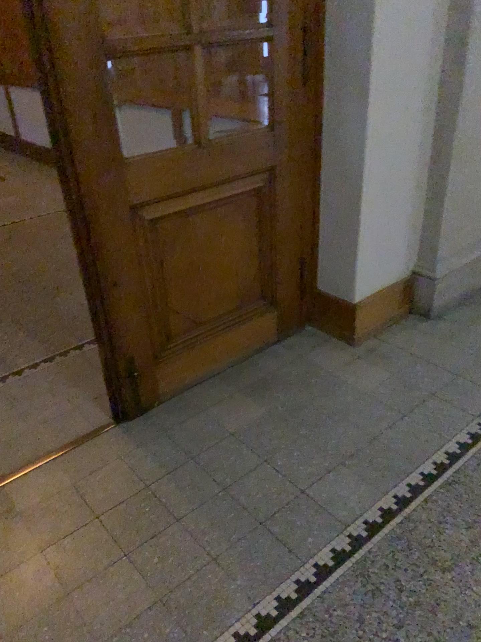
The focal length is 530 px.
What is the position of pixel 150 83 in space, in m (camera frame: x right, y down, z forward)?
(-0.67, -1.73, 3.98)

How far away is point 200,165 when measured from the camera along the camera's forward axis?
2066mm

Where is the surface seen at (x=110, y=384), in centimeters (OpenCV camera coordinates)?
(-53, 29, 219)

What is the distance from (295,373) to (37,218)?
329cm

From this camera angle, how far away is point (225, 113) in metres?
3.49

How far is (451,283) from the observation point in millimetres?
2855

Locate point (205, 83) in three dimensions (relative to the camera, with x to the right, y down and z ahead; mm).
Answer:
(-225, -1527, 3506)

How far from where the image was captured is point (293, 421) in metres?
2.22

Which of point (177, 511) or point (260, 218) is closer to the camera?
point (177, 511)

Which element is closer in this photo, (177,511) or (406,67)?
(177,511)

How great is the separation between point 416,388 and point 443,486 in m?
0.57

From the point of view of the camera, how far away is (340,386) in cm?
241

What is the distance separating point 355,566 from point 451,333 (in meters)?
1.49

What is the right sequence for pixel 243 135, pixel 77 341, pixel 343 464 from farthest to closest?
pixel 77 341
pixel 243 135
pixel 343 464

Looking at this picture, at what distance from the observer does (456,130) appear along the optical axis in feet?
8.05

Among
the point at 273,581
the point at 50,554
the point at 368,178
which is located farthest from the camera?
the point at 368,178

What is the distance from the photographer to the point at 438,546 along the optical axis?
1667mm

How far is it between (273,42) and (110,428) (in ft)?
5.59

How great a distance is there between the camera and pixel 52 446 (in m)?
2.17

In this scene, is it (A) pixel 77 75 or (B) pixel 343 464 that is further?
(B) pixel 343 464

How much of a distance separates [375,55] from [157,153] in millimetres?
963

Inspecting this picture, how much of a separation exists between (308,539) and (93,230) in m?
1.26

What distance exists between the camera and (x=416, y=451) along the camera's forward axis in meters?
2.03
